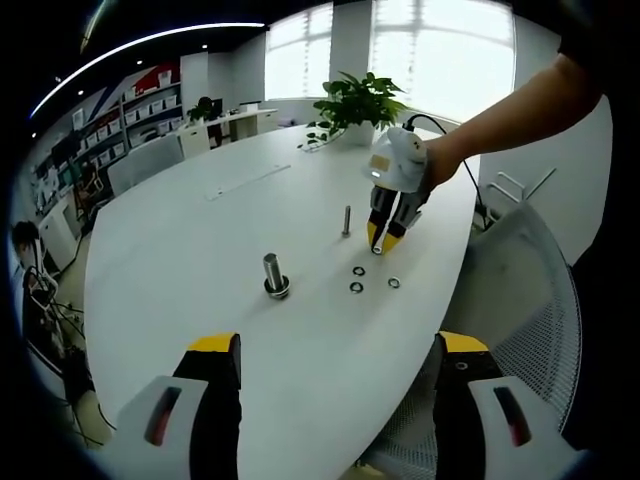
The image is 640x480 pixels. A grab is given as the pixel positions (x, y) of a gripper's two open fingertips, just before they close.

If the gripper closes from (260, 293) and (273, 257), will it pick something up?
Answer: Yes

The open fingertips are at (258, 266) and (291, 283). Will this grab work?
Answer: Yes

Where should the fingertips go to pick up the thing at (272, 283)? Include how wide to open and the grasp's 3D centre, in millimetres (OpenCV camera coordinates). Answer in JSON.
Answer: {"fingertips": [[258, 288], [290, 263]], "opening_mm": 56, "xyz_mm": [-74, 40, 261]}

